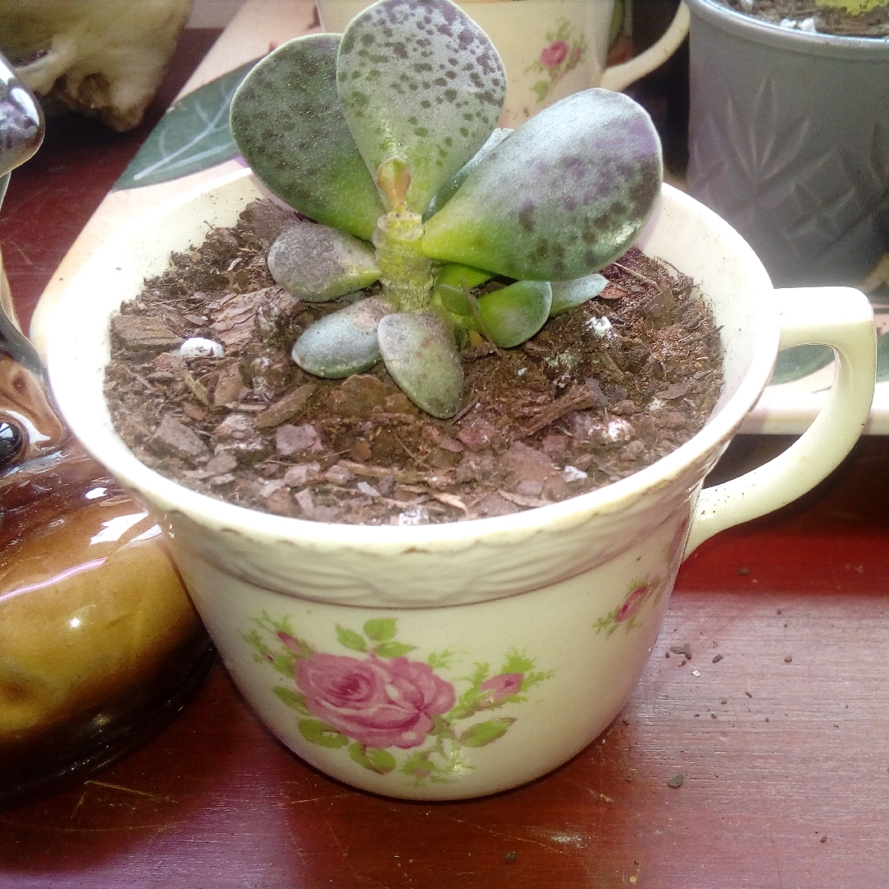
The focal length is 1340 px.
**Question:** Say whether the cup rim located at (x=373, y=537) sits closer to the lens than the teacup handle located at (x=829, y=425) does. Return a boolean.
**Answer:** True

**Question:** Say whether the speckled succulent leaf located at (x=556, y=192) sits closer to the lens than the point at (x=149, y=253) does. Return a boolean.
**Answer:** True

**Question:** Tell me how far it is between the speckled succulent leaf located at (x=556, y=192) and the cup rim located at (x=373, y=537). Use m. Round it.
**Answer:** 0.05

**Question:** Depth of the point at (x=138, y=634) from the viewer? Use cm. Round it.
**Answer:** 20

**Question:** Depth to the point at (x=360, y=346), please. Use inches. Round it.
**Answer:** 7

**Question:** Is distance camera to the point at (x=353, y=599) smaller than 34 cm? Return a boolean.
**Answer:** True

